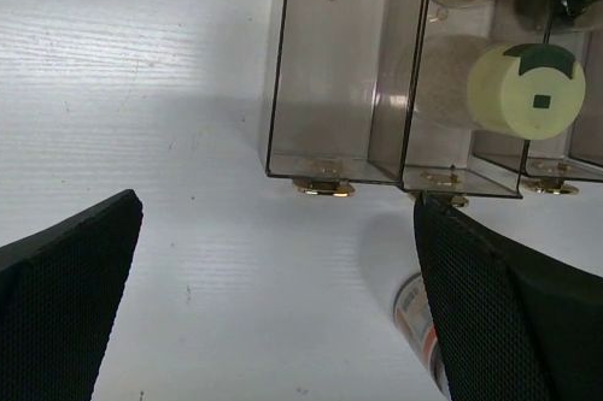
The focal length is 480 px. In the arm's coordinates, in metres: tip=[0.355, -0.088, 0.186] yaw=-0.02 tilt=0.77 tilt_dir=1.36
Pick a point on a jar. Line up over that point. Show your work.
Jar: pixel (420, 313)
Spot straight below the gripper: (239, 136)
Error right in the image: about 0.119 m
Error up in the image: about -0.120 m
Image right, in the arm's axes = (cos(yaw), sin(yaw)) = (cos(-0.02), sin(-0.02)) = (1.000, -0.020)
Image up, in the arm's axes = (-sin(yaw), cos(yaw)) = (0.020, 1.000)
Move = error right * image right + error up * image up = 0.119 * (1.000, -0.020) + (-0.120) * (0.020, 1.000) = (0.117, -0.122) m
Target = tip + move = (0.355, -0.088) + (0.117, -0.122) = (0.472, -0.210) m
Distance to move = sqrt(0.117^2 + (-0.122)^2) = 0.169 m
Lined up already (within 0.02 m)? 0.169 >= 0.02, so no
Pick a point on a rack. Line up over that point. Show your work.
Rack: pixel (323, 92)
Spot straight below the gripper: (239, 136)
Error right in the image: about 0.057 m
Error up in the image: about 0.030 m
Image right, in the arm's axes = (cos(yaw), sin(yaw)) = (cos(-0.02), sin(-0.02)) = (1.000, -0.020)
Image up, in the arm's axes = (-sin(yaw), cos(yaw)) = (0.020, 1.000)
Move = error right * image right + error up * image up = 0.057 * (1.000, -0.020) + 0.030 * (0.020, 1.000) = (0.058, 0.029) m
Target = tip + move = (0.355, -0.088) + (0.058, 0.029) = (0.413, -0.059) m
Distance to move = sqrt(0.058^2 + 0.029^2) = 0.065 m
Lined up already (within 0.02 m)? 0.065 >= 0.02, so no
